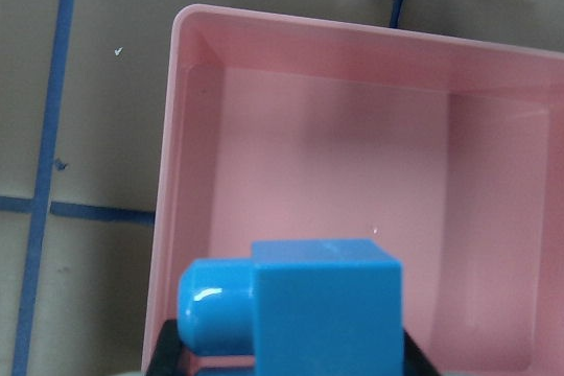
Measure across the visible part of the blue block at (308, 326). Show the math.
Actual span ~ 6.0 cm
Opposite edges: (180, 326), (401, 326)
Apparent span = 401 - 180 = 221 px
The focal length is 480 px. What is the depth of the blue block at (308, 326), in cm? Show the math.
Depth = focal length * actual span / apparent span = 480 * 6.0 / 221 = 13.0 cm
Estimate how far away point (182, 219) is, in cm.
35.5
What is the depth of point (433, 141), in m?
0.39
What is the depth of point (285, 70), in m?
0.36
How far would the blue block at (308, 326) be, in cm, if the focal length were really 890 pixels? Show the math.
Depth = focal length * actual span / apparent span = 890 * 6.0 / 221 = 24.2 cm
